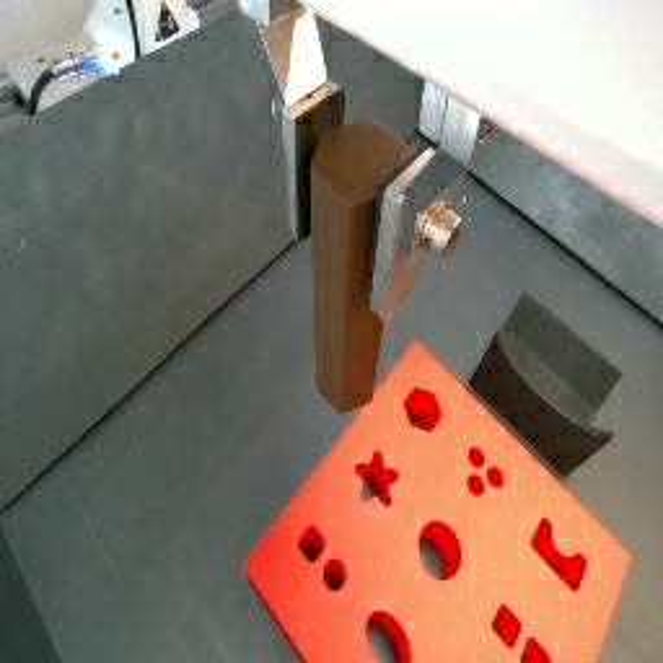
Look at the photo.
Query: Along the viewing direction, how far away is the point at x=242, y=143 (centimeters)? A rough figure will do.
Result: 47
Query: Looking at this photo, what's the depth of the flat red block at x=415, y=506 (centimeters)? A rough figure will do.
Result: 35
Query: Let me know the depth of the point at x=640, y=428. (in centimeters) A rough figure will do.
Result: 45
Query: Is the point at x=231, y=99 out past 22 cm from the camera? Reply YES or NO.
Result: YES
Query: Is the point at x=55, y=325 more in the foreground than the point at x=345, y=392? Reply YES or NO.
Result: NO
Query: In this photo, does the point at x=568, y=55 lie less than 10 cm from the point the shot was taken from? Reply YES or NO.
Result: YES
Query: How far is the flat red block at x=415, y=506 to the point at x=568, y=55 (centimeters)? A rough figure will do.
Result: 32
